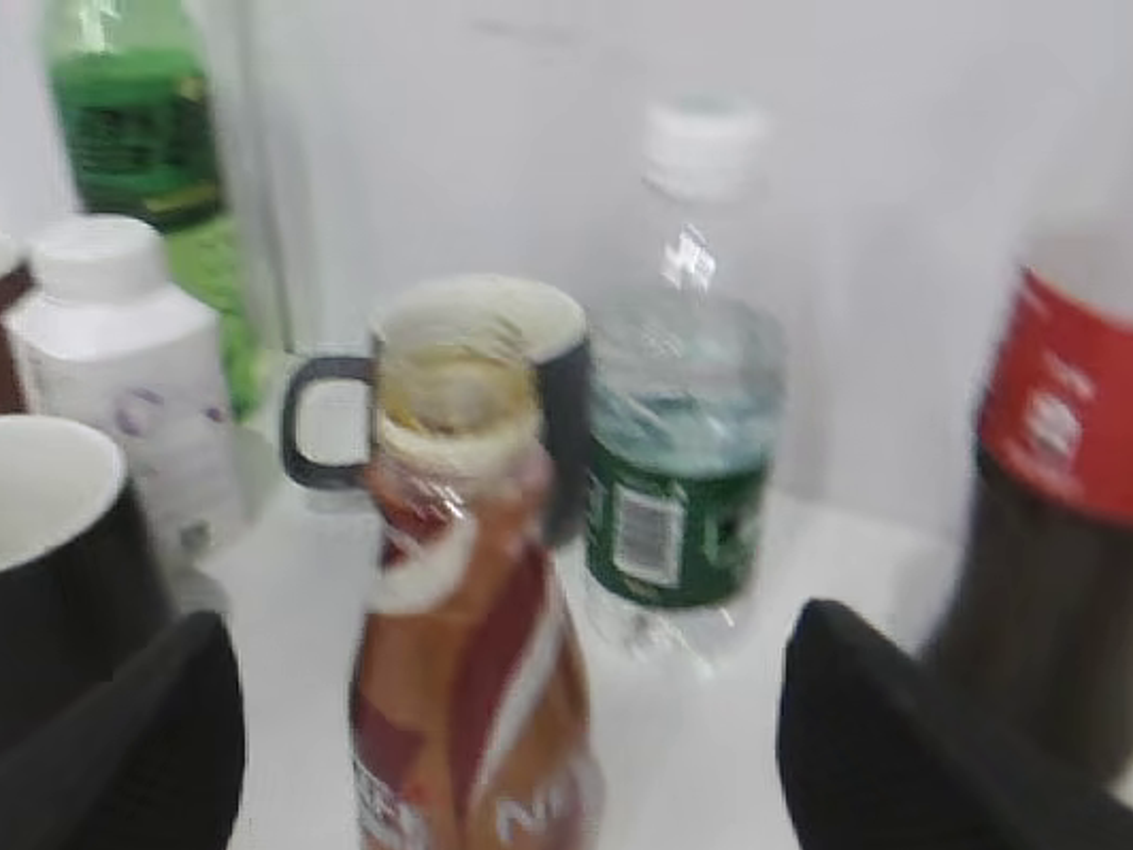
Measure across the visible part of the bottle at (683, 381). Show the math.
True size ≈ 5.5 cm
Edges: (595, 379), (783, 384)
Size in the image = √((783 − 595)² + (384 − 379)²) = 188 px
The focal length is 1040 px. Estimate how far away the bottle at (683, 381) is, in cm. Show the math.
Depth = focal length × true size / size in the image = 1040 × 5.5 / 188 = 30.4 cm
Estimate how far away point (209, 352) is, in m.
0.35
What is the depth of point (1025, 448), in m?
0.24
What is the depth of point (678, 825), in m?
0.29
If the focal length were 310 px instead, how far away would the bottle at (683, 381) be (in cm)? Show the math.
Depth = focal length × true size / size in the image = 310 × 5.5 / 188 = 9.1 cm
